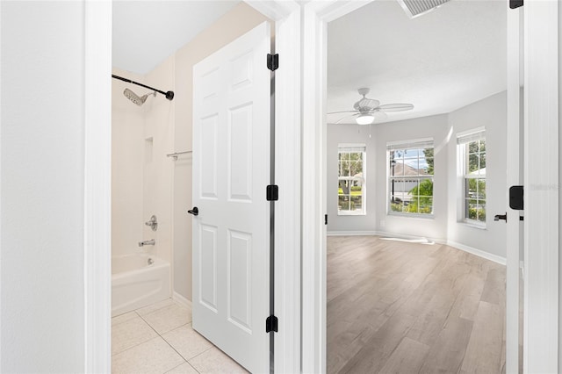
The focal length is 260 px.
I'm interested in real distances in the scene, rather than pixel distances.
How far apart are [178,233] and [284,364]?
1.58 meters

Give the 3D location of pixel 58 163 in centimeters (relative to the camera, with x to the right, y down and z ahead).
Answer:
(-58, -6, 69)

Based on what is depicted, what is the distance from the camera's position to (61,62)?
0.69 meters

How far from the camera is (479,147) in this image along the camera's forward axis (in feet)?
14.9

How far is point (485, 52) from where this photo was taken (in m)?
2.88

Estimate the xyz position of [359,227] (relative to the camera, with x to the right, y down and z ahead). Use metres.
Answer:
(1.82, 0.94, 6.05)

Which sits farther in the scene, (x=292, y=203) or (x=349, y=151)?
(x=349, y=151)

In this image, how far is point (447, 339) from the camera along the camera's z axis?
195 centimetres

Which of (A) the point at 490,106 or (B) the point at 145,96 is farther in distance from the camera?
(A) the point at 490,106

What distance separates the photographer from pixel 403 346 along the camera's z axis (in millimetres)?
1871

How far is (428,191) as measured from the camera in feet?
17.9

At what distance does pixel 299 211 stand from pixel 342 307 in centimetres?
150

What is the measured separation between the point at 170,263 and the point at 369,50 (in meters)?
3.10

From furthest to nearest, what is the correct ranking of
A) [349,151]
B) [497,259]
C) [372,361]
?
[349,151], [497,259], [372,361]

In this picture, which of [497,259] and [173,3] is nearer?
[173,3]

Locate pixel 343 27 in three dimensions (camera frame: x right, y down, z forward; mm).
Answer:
(587, -1491, 2445)

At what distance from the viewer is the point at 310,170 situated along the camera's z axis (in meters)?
1.42

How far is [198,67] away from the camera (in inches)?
78.3

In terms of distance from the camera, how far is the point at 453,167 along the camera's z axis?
4961 millimetres

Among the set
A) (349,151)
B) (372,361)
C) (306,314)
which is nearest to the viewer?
(306,314)

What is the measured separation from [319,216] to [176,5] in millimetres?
1871

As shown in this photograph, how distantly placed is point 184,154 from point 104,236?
71.6 inches

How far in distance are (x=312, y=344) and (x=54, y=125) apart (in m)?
1.45
